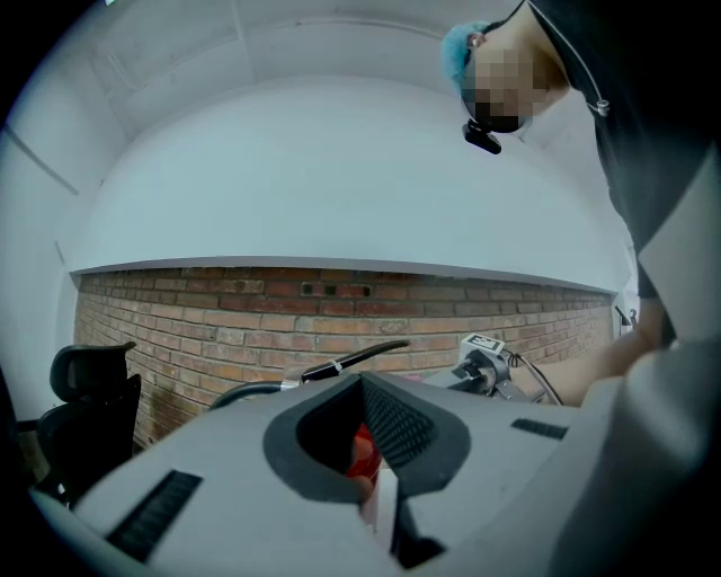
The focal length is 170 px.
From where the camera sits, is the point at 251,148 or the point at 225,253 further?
the point at 251,148

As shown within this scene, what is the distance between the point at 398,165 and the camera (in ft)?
1.70

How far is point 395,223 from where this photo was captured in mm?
464

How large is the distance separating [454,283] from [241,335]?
2.573 feet

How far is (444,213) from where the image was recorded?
493mm

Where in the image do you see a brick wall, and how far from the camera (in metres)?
(224,311), 0.501 metres

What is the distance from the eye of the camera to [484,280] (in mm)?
625

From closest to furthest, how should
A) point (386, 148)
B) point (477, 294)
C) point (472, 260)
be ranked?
1. point (472, 260)
2. point (386, 148)
3. point (477, 294)

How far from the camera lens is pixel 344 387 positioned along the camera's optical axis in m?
0.09

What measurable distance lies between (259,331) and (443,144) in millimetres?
1069

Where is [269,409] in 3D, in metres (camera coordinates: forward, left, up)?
(0.060, 0.039, -0.052)

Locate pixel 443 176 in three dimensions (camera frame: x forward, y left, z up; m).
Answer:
(0.534, -0.312, 0.424)

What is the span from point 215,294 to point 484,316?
3.375 ft

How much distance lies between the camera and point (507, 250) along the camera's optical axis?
0.50 m

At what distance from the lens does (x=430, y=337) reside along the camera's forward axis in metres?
0.55

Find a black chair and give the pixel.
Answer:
(87,397)

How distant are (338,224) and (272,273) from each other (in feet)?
0.95

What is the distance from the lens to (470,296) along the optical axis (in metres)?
0.60

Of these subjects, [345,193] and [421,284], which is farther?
[421,284]
